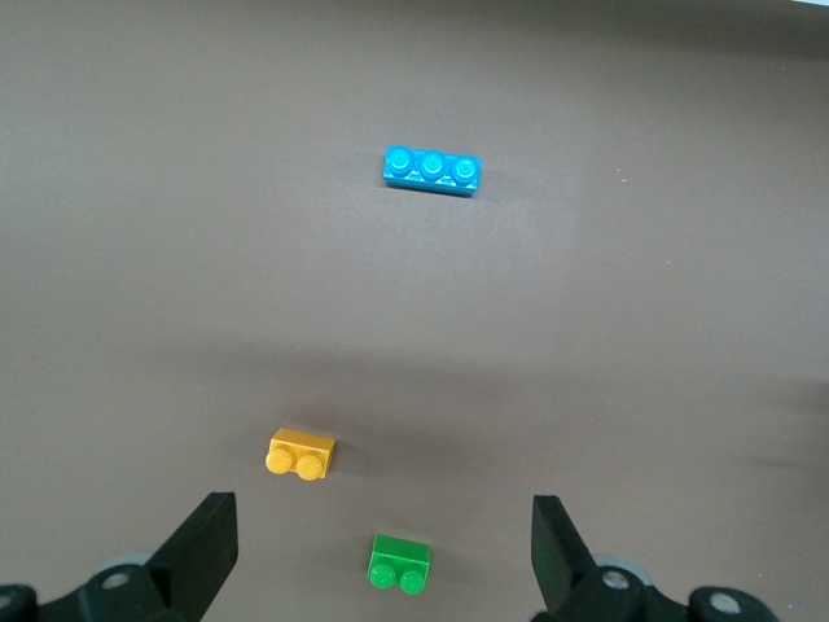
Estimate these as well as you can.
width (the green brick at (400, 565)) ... 6.5 cm.
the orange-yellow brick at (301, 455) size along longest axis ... 6.5 cm.
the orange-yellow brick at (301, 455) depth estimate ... 51.8 cm.
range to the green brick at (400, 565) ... 52.9 cm.
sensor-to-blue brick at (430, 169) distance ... 48.2 cm.
